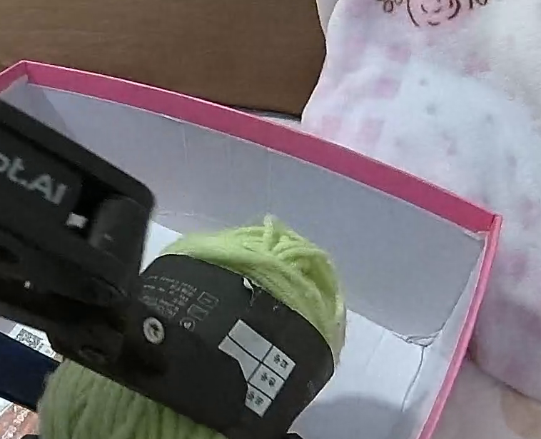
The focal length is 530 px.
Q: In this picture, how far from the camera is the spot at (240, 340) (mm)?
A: 124 millimeters
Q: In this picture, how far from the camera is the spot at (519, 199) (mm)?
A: 247 millimeters
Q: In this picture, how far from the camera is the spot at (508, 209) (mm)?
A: 250 millimeters
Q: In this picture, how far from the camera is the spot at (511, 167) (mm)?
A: 249 millimeters
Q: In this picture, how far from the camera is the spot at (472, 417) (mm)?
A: 263 millimeters
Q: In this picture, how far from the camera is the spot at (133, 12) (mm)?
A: 405 millimeters
